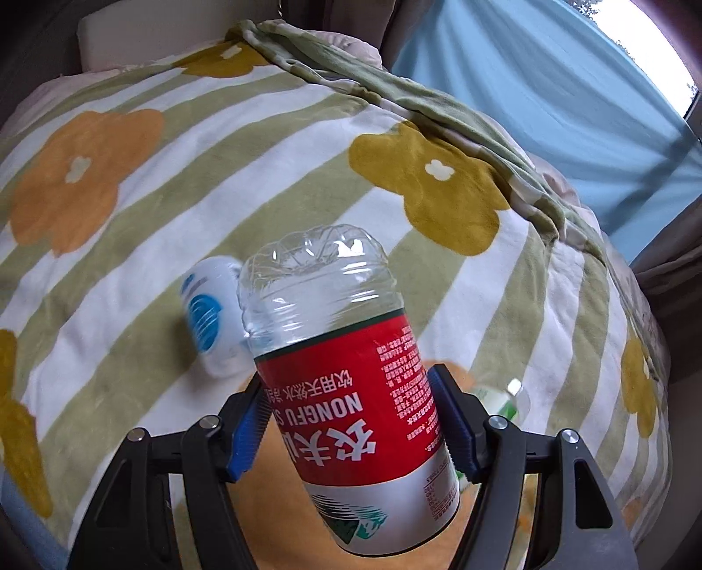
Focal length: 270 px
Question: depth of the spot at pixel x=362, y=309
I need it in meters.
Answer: 0.084m from the camera.

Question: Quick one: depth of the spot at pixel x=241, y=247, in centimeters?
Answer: 24.6cm from the camera.

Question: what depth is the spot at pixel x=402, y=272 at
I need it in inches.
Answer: About 10.6in.

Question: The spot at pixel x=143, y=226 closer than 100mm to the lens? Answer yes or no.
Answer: No

